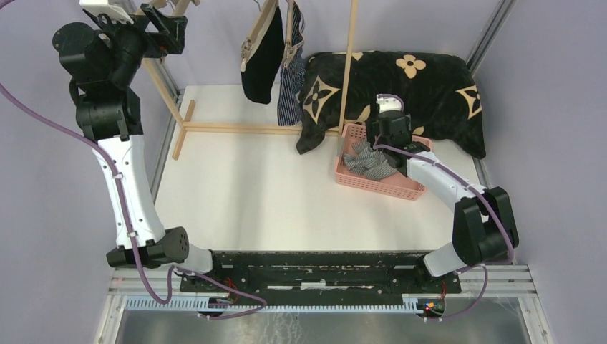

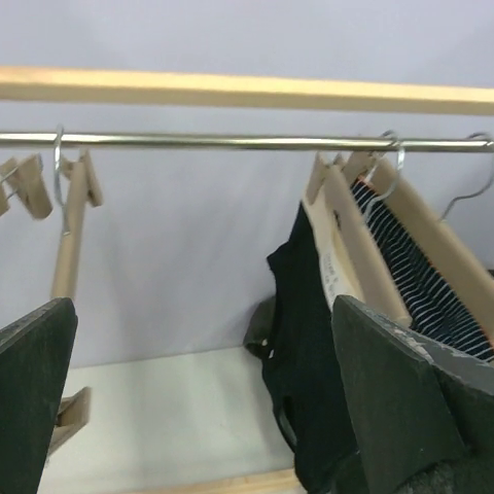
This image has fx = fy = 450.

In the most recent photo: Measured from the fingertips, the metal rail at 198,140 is fourteen centimetres away.
